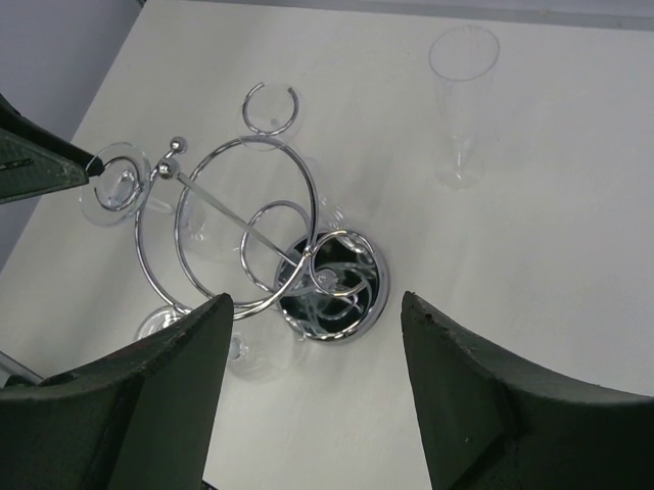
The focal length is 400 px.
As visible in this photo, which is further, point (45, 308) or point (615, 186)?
point (45, 308)

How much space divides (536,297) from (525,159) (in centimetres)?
16.9

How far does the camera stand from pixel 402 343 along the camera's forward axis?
465 mm

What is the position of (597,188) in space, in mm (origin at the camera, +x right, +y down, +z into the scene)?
(308, -68, 452)

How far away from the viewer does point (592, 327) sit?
0.414 m

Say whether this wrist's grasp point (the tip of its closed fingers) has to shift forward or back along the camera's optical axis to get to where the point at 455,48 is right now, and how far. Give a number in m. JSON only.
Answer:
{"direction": "forward", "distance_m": 0.194}

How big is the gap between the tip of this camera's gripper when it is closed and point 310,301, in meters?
0.354

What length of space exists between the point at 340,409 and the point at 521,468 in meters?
0.428

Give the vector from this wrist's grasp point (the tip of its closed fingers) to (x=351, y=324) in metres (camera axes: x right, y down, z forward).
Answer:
(0.032, 0.070, 0.330)

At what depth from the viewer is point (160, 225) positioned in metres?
0.617

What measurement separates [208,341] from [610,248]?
1.528 feet

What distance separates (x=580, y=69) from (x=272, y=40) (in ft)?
1.506

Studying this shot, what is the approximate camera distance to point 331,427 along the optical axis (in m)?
0.461

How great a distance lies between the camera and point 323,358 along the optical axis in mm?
486

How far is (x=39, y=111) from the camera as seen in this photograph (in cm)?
73.0

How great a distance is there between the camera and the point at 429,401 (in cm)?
11.0

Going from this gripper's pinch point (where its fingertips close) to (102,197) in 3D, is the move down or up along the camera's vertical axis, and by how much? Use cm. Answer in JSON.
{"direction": "up", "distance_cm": 6.1}

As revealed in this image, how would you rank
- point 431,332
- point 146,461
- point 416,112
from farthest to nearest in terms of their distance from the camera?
point 416,112 → point 431,332 → point 146,461

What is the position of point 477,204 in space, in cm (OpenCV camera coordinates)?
(18.3, -5.3, 48.6)

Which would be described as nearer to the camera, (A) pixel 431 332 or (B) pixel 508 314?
(A) pixel 431 332

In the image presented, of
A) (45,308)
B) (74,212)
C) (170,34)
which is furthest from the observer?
(170,34)

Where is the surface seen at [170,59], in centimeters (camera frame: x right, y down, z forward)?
(-28.5, -34.3, 72.2)

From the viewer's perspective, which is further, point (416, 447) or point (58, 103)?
point (58, 103)

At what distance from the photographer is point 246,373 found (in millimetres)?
509

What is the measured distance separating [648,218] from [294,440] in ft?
1.527

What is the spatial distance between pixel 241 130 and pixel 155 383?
0.593 metres

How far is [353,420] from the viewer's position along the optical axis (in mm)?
456
